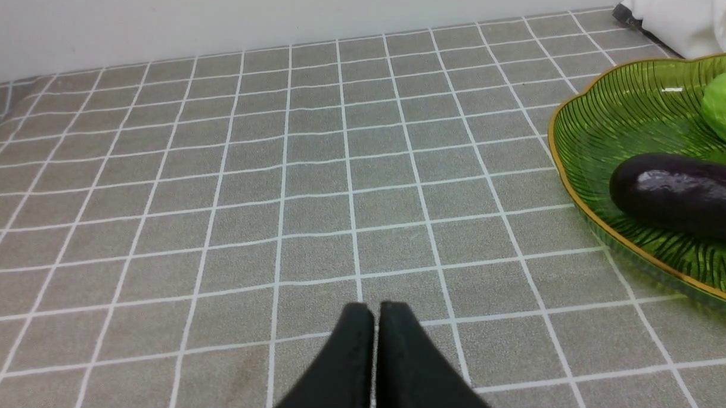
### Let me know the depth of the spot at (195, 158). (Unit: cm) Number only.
39.4

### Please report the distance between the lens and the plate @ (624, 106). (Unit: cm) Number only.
38.1

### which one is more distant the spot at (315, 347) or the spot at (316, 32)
spot at (316, 32)

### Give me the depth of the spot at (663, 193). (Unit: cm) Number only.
27.7

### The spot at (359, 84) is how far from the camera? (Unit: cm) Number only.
45.8

